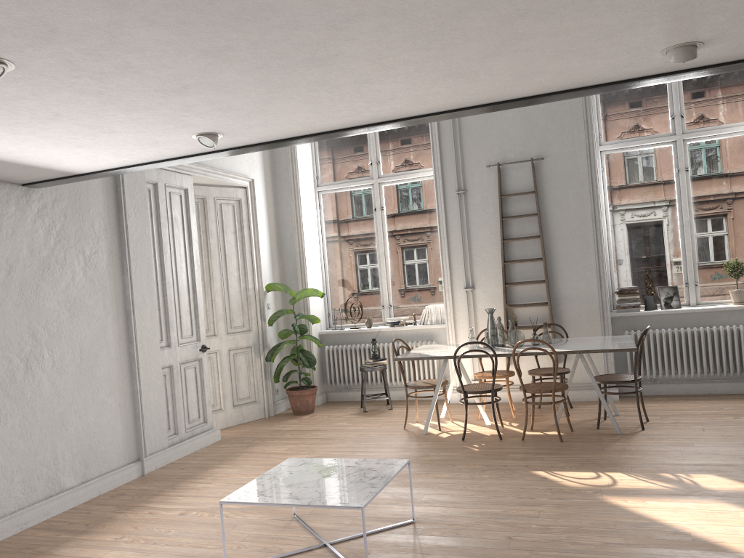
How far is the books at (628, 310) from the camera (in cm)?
739.9
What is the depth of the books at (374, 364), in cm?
787.7
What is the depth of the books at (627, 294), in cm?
740.6
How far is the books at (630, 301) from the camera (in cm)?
741.0
